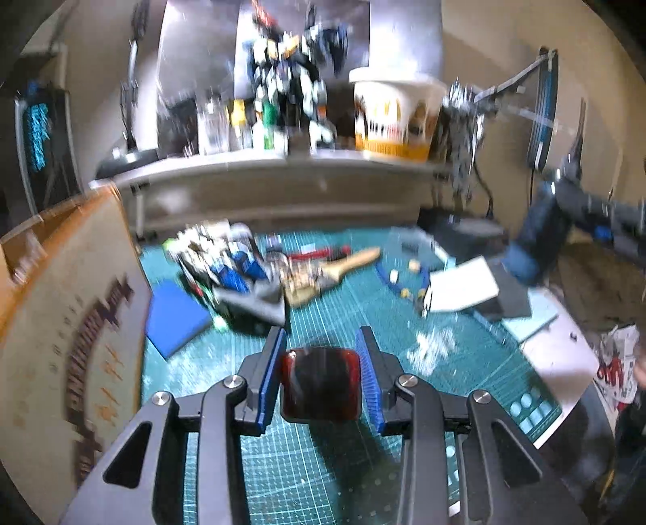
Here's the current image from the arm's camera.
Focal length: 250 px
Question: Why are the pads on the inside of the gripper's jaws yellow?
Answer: They're blue, not yellow.

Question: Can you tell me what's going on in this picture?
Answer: A two-jawed gripper holds a small dark red, glossy object over a cluttered hobby workbench, with a shelf of bottles, a tub and a robot figure behind it.

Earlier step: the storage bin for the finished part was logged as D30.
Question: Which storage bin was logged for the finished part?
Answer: The finished part's storage bin was logged as D30.

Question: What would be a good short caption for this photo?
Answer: Gripper at work over a messy hobby bench

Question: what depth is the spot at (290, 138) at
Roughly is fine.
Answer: Approximately 32 centimetres

